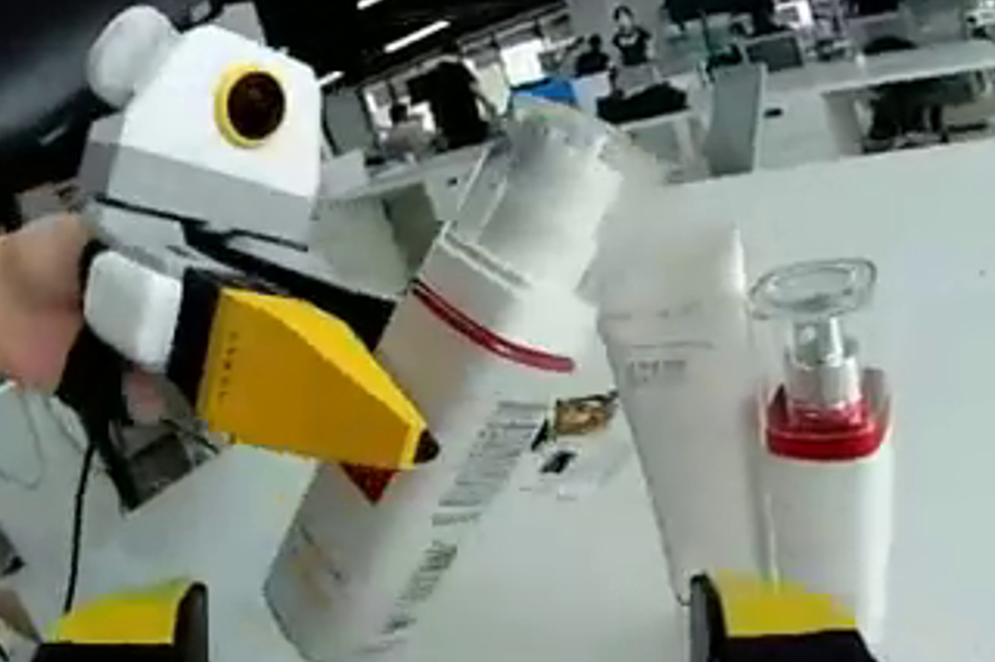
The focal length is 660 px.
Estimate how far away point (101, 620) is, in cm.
8.4
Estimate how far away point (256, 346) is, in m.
0.116
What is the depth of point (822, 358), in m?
0.164
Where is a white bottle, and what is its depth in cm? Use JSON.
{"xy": [495, 324], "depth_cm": 10.6}
